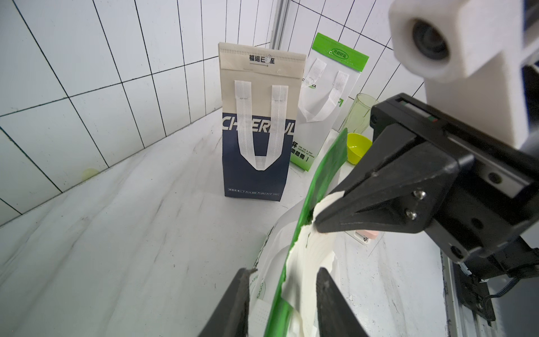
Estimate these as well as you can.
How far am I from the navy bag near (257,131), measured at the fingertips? 248 mm.
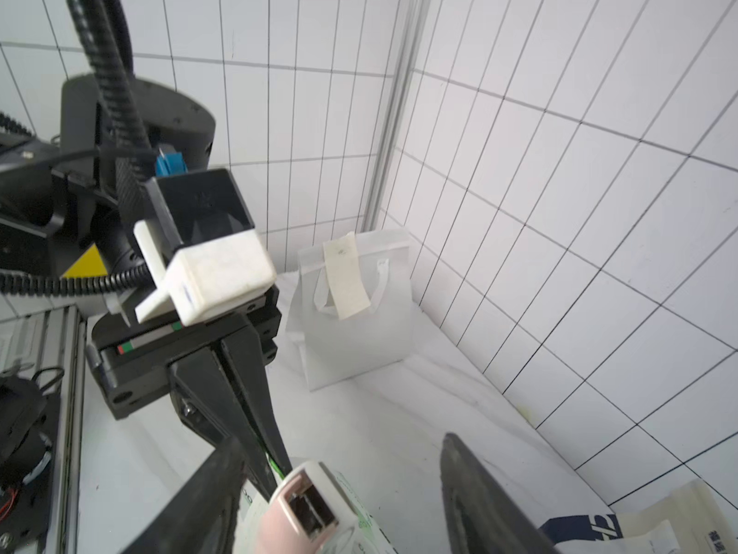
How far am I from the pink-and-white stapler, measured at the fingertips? 48 mm.
